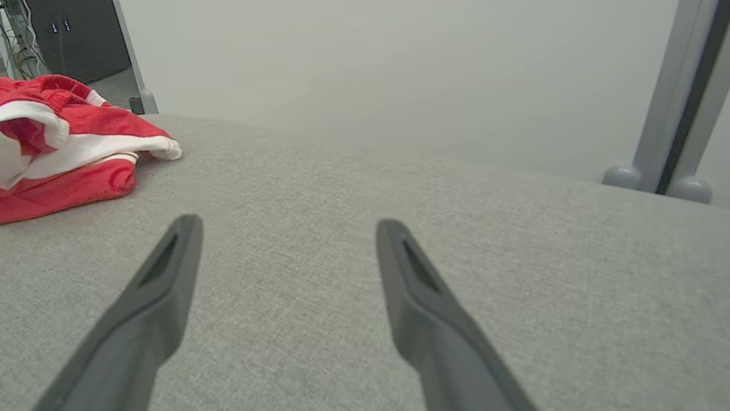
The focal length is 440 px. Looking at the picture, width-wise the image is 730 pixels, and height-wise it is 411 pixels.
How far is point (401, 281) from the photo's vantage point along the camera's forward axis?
0.087 m

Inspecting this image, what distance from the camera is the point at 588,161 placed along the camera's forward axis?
61.0 centimetres

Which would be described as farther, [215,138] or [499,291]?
[215,138]

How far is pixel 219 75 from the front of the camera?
860 millimetres

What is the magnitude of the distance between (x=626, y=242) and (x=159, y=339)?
267 mm

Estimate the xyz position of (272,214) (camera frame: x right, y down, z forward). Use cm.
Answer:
(-6.4, 0.6, 29.7)

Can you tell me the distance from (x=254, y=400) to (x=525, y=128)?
0.547m

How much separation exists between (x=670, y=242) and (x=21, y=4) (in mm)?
2196

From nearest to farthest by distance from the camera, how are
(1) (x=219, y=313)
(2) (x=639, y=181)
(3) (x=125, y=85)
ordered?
(1) (x=219, y=313), (2) (x=639, y=181), (3) (x=125, y=85)

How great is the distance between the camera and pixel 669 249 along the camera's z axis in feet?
0.870

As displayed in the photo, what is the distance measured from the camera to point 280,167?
14.47 inches

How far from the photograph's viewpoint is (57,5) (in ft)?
5.385

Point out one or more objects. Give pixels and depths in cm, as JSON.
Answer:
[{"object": "garment", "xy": [8, 146], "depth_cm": 25.4}]

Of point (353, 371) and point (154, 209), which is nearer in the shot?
point (353, 371)

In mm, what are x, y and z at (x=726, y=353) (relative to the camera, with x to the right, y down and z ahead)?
(150, 61, 200)

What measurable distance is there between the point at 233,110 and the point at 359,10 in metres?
0.364

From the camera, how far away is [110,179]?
31.7cm

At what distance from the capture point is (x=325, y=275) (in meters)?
0.242
